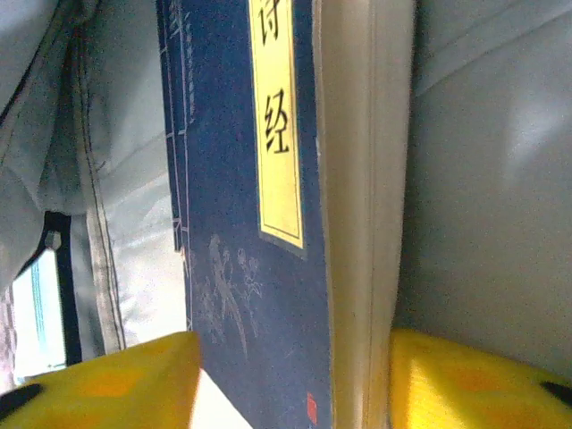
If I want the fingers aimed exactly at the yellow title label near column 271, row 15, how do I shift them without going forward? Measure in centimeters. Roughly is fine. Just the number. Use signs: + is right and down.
(0, -8)
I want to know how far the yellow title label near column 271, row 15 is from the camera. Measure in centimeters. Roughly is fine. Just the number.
8
